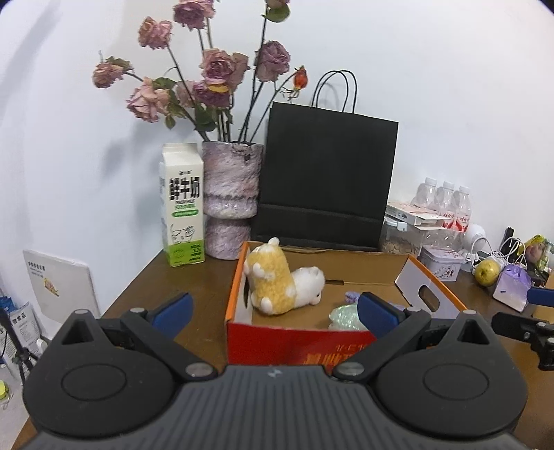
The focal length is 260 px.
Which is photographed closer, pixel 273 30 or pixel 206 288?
pixel 206 288

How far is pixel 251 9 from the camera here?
452mm

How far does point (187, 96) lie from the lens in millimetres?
428

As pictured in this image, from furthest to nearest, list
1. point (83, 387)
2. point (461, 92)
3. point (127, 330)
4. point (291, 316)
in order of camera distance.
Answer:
point (461, 92) → point (291, 316) → point (127, 330) → point (83, 387)

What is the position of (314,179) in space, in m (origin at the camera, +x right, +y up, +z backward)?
(0.073, 0.098, -0.481)

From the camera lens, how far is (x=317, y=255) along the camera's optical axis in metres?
0.464

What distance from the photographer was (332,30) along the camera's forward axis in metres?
0.468

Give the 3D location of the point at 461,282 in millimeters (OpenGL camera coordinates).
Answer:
(464, -129, -517)

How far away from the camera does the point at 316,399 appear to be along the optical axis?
1.91 inches

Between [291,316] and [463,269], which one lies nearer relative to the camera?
[291,316]

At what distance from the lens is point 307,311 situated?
38.9 cm

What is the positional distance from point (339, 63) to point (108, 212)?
71.7 cm

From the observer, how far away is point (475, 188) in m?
0.576

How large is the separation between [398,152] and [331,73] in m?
0.247

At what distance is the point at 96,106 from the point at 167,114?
14.91 inches

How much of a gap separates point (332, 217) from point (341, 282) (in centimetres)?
12.9

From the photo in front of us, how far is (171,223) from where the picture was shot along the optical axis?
0.446 m

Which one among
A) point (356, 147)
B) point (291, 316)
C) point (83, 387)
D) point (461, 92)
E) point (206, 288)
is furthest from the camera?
point (461, 92)

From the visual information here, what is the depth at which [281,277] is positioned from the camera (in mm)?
352

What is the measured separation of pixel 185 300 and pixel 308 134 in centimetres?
41.1

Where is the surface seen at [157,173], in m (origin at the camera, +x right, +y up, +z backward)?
(-0.297, 0.143, -0.587)

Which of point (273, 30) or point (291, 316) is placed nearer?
point (291, 316)

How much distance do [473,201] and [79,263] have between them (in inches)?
49.12
